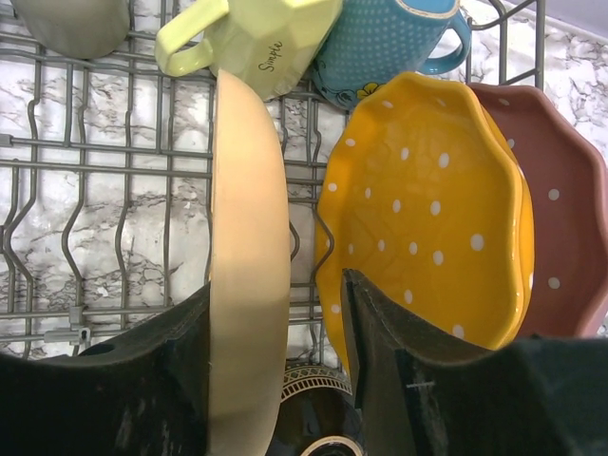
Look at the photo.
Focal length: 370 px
From the camera's view, which side of the blue mug @ [378, 40] should you push, right or left, to slide it away from the yellow mug @ [264, 42]?
left

If you extend the line from the blue mug @ [378, 40] through the yellow mug @ [264, 42] beyond the yellow mug @ [264, 42], does it keep heading right or left horizontally?
left

